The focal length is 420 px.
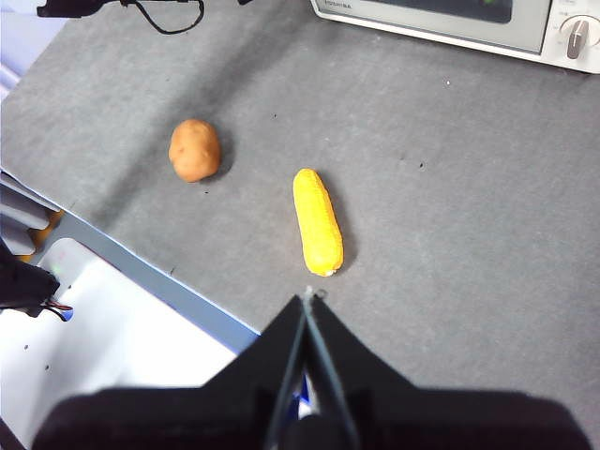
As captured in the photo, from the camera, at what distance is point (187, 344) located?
49.2cm

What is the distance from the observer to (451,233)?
449mm

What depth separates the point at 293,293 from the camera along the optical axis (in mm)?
477

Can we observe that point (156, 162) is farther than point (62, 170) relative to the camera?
No

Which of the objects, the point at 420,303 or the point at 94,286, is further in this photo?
the point at 94,286

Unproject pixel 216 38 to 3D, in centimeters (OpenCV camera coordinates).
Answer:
(-14.8, -29.9, 68.7)

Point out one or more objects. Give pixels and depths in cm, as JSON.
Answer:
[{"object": "table", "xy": [469, 187], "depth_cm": 46.2}]

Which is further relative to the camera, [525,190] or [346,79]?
[346,79]

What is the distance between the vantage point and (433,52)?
546 mm

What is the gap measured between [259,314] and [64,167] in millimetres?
433

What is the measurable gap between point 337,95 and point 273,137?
10.4cm

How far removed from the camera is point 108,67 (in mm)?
745

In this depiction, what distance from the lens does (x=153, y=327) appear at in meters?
0.514

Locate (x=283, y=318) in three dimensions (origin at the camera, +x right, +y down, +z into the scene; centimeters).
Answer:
(-0.6, 2.5, 11.0)

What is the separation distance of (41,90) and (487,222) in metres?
0.794

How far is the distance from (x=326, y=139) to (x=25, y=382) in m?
0.492

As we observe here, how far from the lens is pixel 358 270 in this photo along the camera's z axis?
0.465 metres

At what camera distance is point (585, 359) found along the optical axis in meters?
0.371
